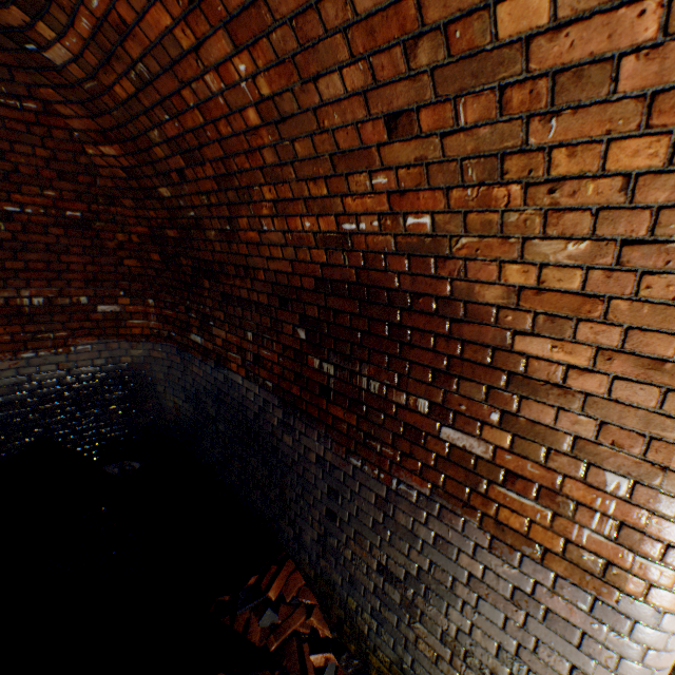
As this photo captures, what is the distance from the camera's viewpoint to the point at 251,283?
2.65 metres

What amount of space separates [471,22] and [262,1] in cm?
76

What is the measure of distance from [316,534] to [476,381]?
188 cm

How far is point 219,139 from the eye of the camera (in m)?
1.93

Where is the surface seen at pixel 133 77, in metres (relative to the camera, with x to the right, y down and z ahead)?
(-1.17, -1.49, 1.93)

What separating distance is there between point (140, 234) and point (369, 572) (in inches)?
148

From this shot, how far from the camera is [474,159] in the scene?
3.74 feet

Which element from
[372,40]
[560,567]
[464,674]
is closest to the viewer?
[372,40]

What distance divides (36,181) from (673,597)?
4.86m

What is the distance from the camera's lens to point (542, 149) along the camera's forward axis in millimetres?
1001

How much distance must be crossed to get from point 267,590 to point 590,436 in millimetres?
2628

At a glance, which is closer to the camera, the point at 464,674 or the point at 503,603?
the point at 503,603

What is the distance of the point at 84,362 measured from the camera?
3.93m

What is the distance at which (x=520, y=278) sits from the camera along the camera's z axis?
4.12 feet

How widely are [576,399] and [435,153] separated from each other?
1.05 metres

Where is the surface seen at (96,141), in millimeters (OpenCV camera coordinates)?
(-1976, -1604, 2768)

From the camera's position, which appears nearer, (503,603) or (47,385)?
(503,603)

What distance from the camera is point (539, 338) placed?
130 centimetres

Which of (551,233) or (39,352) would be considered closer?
(551,233)

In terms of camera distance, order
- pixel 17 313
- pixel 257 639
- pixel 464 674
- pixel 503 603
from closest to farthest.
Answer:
pixel 503 603 < pixel 464 674 < pixel 257 639 < pixel 17 313

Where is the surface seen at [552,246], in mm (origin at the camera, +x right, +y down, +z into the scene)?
(720, -306, 1132)

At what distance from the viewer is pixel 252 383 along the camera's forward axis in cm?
300

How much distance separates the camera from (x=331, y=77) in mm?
1253
